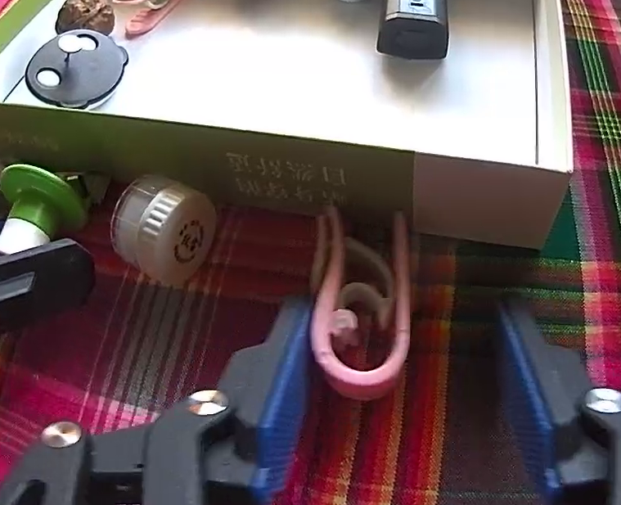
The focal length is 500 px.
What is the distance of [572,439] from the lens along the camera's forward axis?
6.9cm

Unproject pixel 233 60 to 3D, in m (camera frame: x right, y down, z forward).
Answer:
(-0.033, -0.075, 0.190)

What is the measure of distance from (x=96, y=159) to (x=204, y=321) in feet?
0.217

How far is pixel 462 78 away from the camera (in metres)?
0.166

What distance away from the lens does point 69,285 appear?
5.03 inches

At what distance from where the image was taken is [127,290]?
14.5 cm

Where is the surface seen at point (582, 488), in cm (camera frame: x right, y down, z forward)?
(3.9, 3.8, 6.2)

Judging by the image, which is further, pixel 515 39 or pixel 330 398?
pixel 515 39

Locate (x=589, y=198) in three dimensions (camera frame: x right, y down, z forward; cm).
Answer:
(8.4, -1.5, 13.6)

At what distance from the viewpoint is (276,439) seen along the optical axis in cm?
8.2

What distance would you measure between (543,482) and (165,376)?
97mm

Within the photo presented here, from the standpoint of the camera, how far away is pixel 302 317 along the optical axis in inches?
4.40

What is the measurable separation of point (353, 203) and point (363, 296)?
0.083ft

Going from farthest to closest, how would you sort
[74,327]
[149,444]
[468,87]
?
1. [468,87]
2. [74,327]
3. [149,444]

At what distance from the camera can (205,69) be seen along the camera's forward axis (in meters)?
0.191

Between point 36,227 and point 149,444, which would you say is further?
point 36,227

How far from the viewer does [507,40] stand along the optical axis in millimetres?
173

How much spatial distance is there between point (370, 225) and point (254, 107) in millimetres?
67

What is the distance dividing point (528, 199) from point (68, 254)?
0.119 m

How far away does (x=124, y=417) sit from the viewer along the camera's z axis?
0.411 feet

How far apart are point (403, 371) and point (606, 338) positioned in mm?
54

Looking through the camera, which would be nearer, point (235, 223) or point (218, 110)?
point (235, 223)

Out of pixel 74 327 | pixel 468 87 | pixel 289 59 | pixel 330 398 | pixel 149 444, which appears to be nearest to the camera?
pixel 149 444
